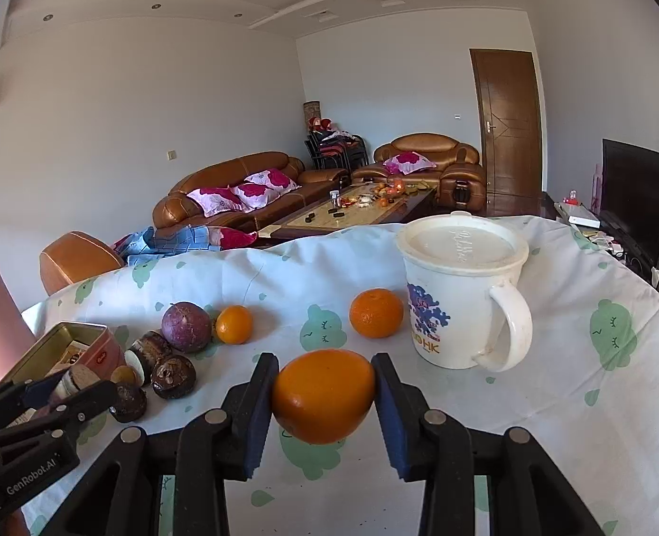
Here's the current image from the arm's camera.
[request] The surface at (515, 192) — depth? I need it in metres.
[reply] 3.458 m
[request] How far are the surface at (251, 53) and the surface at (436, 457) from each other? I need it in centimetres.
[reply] 439.0 cm
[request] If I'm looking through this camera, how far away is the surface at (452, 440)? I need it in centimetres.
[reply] 6.3 cm
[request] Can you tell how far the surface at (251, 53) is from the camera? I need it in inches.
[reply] 121.7 in
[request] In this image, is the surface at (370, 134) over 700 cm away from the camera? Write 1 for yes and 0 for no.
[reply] 0
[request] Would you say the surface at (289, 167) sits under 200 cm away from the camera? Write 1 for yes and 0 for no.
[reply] 0
